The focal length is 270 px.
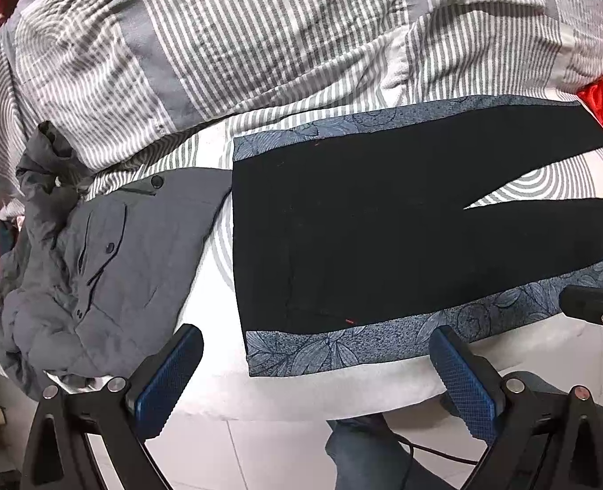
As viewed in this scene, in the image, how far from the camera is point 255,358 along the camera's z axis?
1.033 ft

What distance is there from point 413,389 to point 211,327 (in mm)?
287

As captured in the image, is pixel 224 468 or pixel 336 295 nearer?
pixel 336 295

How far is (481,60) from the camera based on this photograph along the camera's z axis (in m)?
0.33

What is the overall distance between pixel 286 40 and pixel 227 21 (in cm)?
9.7

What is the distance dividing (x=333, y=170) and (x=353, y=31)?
0.784 feet

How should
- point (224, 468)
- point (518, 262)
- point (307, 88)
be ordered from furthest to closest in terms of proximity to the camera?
point (224, 468), point (307, 88), point (518, 262)

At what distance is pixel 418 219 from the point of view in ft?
1.09

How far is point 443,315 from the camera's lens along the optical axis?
0.946ft

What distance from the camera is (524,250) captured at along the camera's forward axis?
28.2 centimetres

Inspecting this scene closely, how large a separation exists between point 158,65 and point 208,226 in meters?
0.29

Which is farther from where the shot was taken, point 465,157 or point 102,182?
point 102,182

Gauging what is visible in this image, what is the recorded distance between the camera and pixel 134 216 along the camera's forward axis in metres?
0.43

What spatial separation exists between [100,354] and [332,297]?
16.18 inches

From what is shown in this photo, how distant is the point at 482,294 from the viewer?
0.933ft

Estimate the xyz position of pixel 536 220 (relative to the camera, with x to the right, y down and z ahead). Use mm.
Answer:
(340, -36, 287)

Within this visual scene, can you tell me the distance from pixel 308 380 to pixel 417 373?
14.0 cm

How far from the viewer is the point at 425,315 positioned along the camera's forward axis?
11.51 inches

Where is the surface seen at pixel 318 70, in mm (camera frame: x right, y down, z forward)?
(26, -283, 379)

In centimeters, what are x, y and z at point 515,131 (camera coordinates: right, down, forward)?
(37.2, -20.1, 33.7)

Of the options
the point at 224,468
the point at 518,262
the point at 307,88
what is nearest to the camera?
the point at 518,262

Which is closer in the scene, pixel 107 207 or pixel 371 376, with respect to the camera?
pixel 371 376

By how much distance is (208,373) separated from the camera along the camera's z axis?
0.34m
